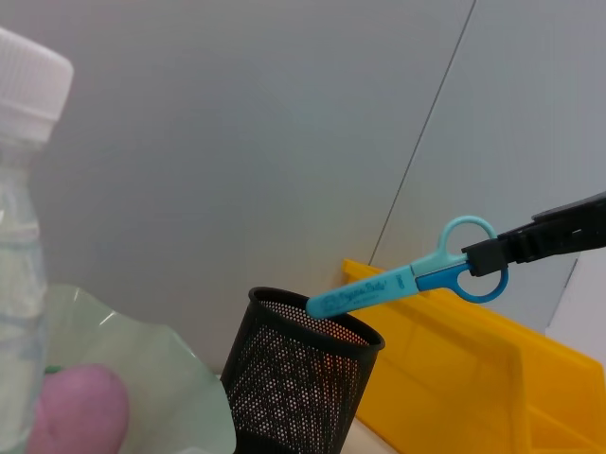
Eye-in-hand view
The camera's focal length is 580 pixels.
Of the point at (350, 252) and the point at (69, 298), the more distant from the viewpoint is the point at (350, 252).
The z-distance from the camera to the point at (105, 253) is 39.5 cm.
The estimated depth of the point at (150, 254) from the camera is 41.4 cm.
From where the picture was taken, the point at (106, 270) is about 39.8 cm away.
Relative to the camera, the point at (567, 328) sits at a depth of 79.7 cm.
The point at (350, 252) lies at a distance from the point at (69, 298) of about 25.9 cm.
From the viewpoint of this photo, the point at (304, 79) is 44.5 cm away.
